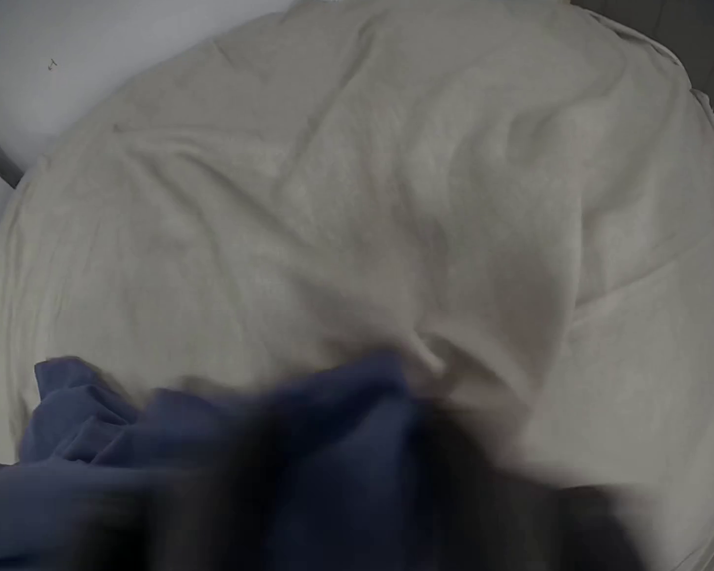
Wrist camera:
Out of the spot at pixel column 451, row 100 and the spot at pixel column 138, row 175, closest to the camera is the spot at pixel column 451, row 100.
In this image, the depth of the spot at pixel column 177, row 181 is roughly 17.7 cm.
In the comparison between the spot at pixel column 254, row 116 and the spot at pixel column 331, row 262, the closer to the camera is the spot at pixel column 331, row 262.
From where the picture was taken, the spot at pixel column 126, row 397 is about 12.4 cm away.
